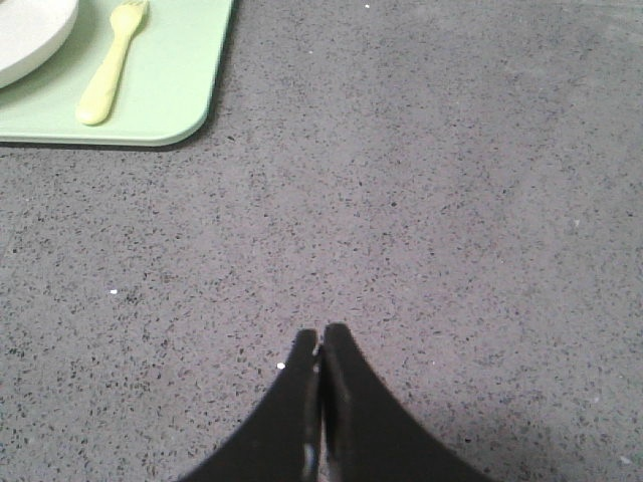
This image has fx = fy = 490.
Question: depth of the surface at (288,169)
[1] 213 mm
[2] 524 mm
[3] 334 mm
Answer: 3

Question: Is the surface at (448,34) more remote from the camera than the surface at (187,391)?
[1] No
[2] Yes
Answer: 2

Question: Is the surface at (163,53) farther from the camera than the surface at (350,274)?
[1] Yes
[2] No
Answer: 1

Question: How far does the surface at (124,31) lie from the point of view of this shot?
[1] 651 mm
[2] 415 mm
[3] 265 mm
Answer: 2

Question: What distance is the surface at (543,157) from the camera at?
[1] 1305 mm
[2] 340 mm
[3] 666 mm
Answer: 2

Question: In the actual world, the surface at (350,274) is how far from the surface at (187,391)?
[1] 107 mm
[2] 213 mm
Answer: 1

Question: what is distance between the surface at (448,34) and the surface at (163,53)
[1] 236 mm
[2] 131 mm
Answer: 1

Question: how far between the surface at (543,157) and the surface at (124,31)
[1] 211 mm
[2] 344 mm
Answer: 2

